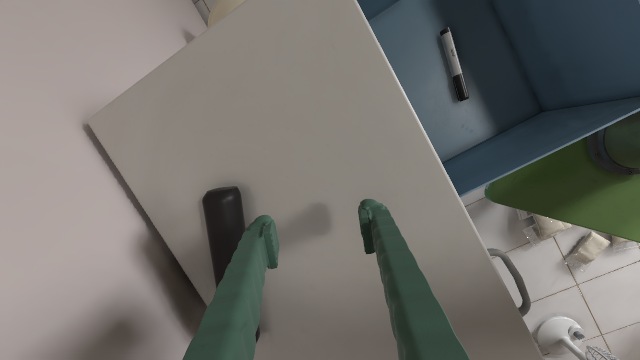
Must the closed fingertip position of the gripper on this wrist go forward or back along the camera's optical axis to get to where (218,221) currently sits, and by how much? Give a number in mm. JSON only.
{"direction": "forward", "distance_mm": 51}

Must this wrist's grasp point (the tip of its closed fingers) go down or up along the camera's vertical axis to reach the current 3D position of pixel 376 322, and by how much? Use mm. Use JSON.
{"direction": "down", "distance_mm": 151}

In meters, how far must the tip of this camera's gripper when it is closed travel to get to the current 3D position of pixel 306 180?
0.093

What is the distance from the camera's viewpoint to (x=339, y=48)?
279mm

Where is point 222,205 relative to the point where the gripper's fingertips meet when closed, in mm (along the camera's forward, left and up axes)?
(49, 114, 17)

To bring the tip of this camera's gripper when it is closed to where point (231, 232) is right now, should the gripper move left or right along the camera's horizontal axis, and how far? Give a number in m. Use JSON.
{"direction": "left", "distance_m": 0.106}

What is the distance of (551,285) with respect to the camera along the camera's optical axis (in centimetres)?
115.8

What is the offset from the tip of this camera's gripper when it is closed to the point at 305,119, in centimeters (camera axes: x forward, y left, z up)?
(6.7, 1.7, 12.3)

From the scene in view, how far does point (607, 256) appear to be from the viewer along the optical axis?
1.110 meters

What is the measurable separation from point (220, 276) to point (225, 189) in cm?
10.8

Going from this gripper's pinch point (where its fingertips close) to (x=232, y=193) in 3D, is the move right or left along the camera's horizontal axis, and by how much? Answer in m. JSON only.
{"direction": "left", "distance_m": 0.106}

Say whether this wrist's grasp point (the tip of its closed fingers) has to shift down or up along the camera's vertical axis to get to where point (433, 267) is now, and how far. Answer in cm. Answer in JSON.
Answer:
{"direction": "down", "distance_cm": 6.7}

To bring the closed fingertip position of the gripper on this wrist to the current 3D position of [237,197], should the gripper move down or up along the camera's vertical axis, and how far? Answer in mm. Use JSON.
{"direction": "up", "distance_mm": 25}

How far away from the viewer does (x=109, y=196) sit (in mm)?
318

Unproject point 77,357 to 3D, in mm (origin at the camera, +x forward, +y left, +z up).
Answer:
(218, 225, -165)

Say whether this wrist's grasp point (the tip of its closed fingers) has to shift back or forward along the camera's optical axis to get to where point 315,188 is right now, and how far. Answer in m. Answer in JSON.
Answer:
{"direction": "forward", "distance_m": 0.079}

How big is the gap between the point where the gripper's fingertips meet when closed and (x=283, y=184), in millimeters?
103

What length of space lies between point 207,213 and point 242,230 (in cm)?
4.7

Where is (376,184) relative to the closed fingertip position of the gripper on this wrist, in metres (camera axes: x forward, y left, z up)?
(0.070, -0.073, 0.041)

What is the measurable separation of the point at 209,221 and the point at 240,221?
3.6 centimetres
